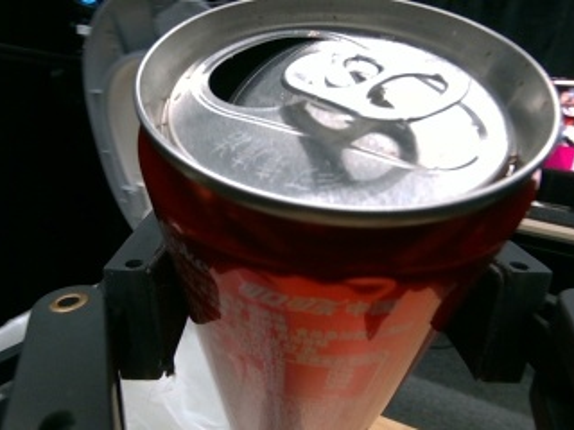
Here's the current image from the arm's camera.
**Identify whichever of point 162,355 and point 144,400 lies farther from the camera.**
Point 144,400.

**Need to know how much deeper point 88,67 is than point 456,330. Report lengths in centimeters. A rough figure will do.**
18 centimeters.

**What's the distance to point 537,223 from the camera position, in centimeters? A rough figure will do.**
129 centimeters.

**Depth to point 124,76, please. Report lengths in centimeters. A rough figure will do.**
26 centimeters.

